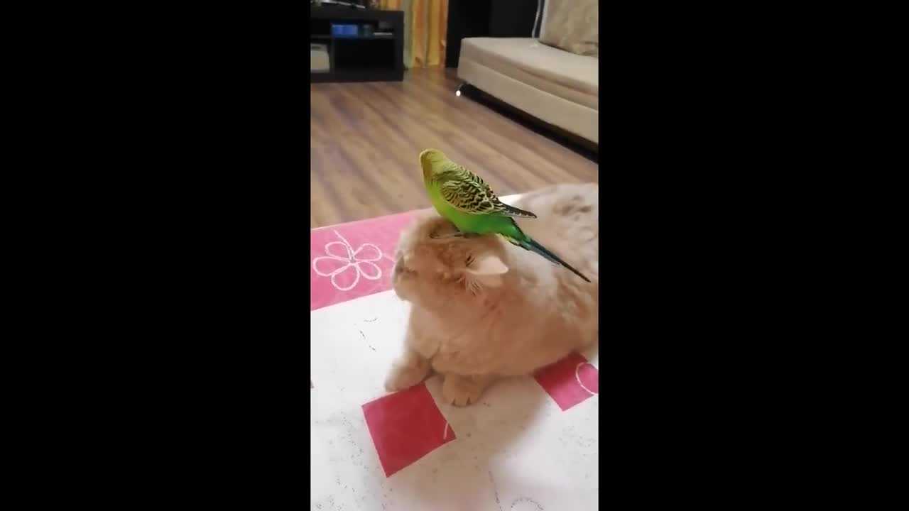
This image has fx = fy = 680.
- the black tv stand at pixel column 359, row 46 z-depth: 4.03 metres
